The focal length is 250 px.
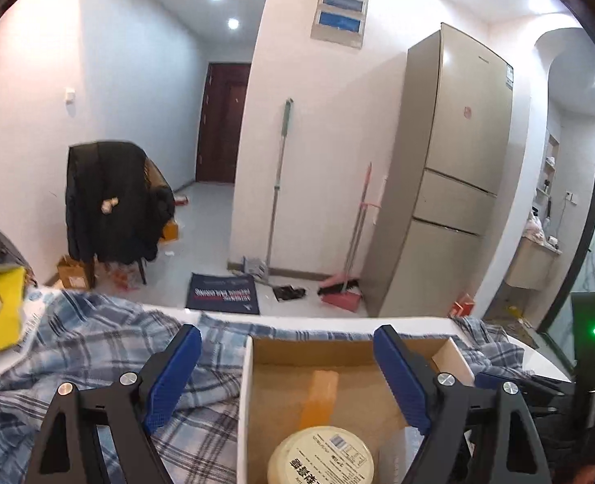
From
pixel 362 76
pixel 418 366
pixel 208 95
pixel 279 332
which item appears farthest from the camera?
pixel 208 95

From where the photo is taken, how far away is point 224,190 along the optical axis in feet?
12.204

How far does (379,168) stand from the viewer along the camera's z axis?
148.3 cm

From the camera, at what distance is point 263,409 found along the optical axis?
7.23 inches

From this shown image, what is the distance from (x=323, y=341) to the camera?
228 millimetres

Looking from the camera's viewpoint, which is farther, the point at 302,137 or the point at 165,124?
the point at 165,124

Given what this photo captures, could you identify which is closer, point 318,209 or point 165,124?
point 318,209

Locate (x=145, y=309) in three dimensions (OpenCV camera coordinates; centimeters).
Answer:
(-19.2, 8.2, 26.6)

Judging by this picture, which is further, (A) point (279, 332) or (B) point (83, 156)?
(B) point (83, 156)

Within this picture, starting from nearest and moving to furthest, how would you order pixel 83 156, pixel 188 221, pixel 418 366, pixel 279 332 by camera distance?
pixel 418 366, pixel 279 332, pixel 83 156, pixel 188 221

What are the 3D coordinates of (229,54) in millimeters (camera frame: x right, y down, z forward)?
(-1063, -3117, 3168)

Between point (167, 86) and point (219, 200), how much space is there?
1712 millimetres

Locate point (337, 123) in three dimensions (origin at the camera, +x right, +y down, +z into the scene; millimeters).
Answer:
(248, -720, 1383)

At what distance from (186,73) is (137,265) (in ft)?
9.332

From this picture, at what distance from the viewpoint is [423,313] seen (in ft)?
4.456

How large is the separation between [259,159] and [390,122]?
2.817ft

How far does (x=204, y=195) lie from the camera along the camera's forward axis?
3353 millimetres

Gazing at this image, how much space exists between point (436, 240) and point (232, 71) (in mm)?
3917

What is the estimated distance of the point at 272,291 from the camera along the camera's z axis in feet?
5.225

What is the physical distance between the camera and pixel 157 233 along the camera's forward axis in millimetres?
1223

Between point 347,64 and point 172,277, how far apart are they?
1.783 meters

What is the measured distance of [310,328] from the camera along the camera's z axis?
1.017 feet

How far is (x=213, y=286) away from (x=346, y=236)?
3.066 ft
